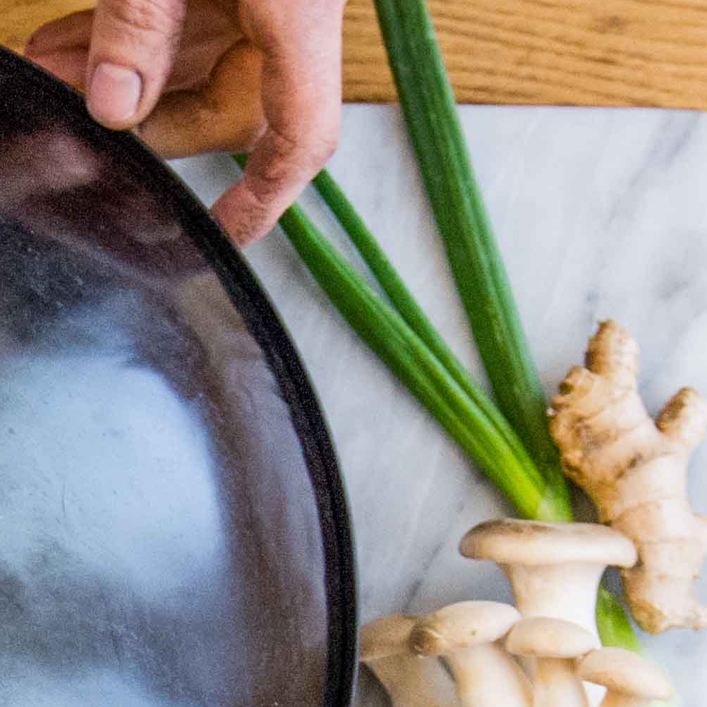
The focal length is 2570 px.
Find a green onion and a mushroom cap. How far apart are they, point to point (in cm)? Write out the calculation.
Green onion: pixel (463, 208), depth ≈ 82.1 cm
Mushroom cap: pixel (547, 542), depth ≈ 77.5 cm
Offset in the image plane ≈ 11.2 cm
Depth offset = 82.1 - 77.5 = 4.6 cm
Total distance = √(offset in the image plane² + depth offset²) = √(11.2² + 4.6²) = 12.1 cm
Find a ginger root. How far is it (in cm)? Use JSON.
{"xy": [637, 476], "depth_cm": 79.9}
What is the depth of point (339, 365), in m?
0.83
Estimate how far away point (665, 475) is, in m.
0.80
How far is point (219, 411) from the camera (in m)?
0.66
